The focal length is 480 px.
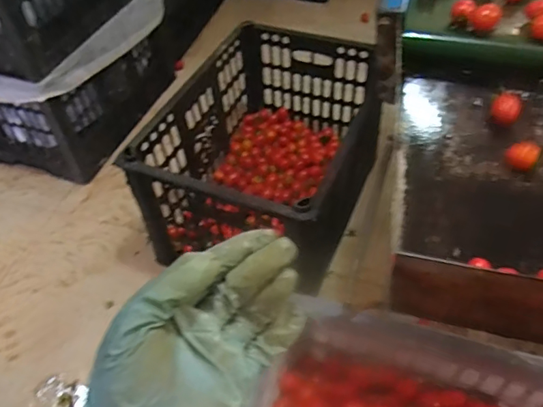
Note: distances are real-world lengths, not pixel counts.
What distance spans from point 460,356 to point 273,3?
58.25 inches

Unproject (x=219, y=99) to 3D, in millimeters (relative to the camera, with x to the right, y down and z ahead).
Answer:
(-109, -218, 1004)

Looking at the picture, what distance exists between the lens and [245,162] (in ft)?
3.489

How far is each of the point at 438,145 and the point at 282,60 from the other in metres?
0.610

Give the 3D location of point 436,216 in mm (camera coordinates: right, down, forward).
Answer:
(171, 14, 497)

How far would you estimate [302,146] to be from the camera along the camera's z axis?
1084 millimetres

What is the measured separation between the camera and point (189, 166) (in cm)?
97.3

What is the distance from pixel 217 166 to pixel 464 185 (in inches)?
25.64

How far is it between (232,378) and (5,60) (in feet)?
3.109

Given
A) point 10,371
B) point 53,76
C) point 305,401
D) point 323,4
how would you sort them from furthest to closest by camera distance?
point 323,4 > point 53,76 > point 10,371 > point 305,401

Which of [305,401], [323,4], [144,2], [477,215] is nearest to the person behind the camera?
[477,215]

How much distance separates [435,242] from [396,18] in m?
0.225

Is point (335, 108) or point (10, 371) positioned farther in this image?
point (335, 108)

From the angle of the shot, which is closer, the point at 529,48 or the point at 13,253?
the point at 529,48

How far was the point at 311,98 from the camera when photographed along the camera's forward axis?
3.567 ft

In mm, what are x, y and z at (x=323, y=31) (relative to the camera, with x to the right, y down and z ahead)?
(184, -615, 1713)

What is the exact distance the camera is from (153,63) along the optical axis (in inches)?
52.54

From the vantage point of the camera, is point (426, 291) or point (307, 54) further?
point (307, 54)

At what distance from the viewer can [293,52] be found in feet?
3.369

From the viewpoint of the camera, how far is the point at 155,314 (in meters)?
0.240

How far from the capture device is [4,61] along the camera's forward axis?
965 mm

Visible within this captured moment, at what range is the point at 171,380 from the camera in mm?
237

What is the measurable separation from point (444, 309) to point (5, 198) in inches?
40.21
